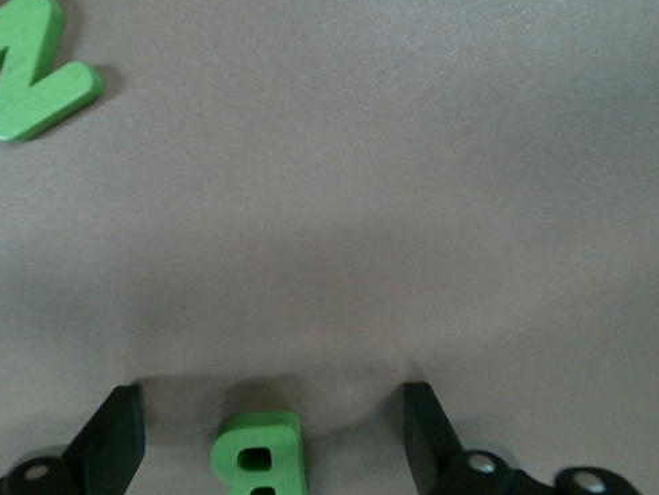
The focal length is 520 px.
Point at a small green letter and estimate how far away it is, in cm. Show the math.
Location: (258, 457)
Edge pixels: (217, 475), (304, 467)
Apparent size = √((304 − 217)² + (475 − 467)²) = 87 px
Real size ≈ 2.4 cm
Depth = focal length × real size ÷ apparent size = 520 × 2.4 ÷ 87 = 14.3 cm
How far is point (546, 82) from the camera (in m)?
0.134
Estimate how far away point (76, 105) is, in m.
0.136
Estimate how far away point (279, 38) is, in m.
0.136
